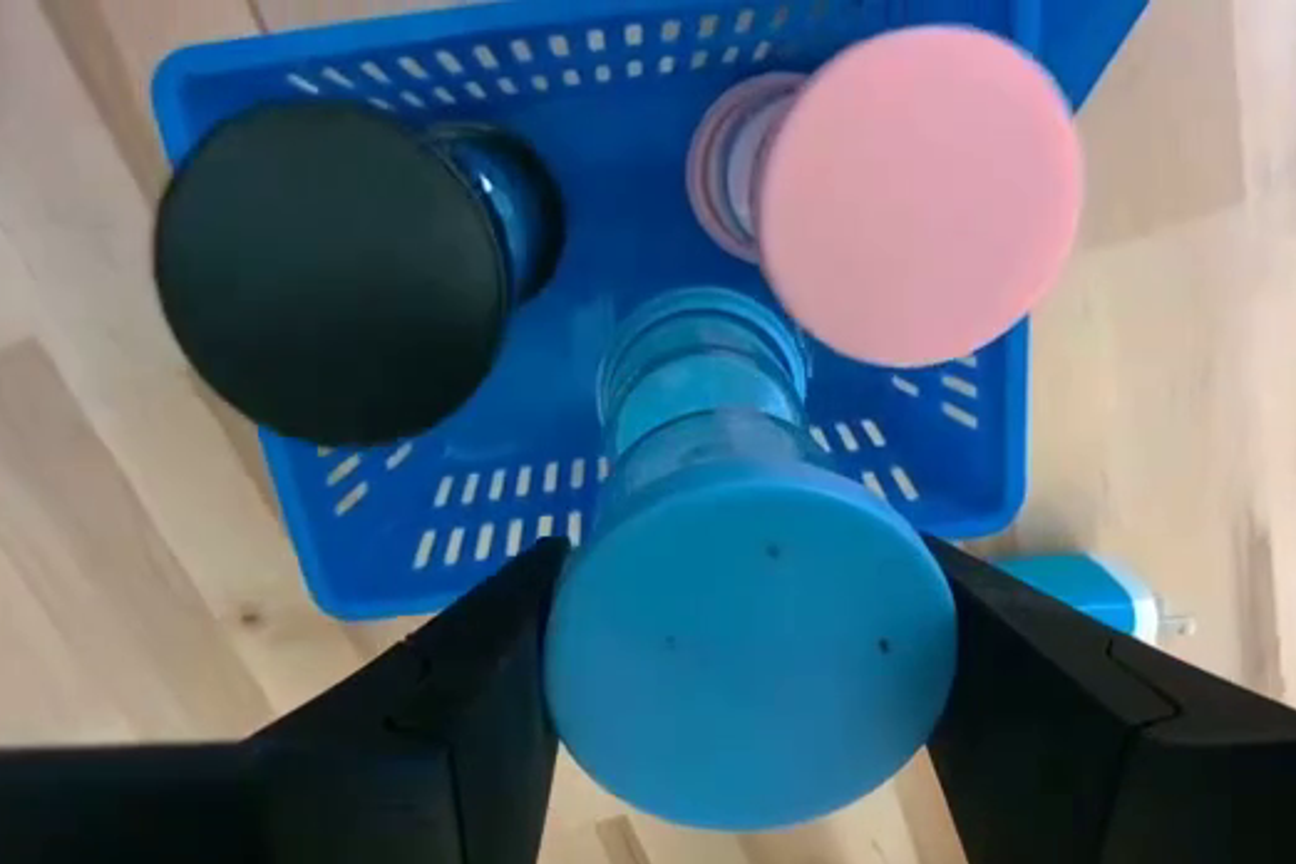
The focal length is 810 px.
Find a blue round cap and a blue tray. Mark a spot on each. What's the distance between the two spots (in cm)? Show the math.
Blue round cap: at (751, 659), depth ≈ 8.3 cm
Blue tray: at (594, 73), depth ≈ 17.8 cm
Gap in the image plane ≈ 10.6 cm
Depth gap = 17.8 - 8.3 = 9.5 cm
Total distance = sqrt(gap in the image plane^2 + depth gap^2) = sqrt(10.6^2 + 9.5^2) = 14.2 cm
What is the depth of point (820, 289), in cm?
11.2
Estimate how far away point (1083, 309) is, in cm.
21.8
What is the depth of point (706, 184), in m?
0.19
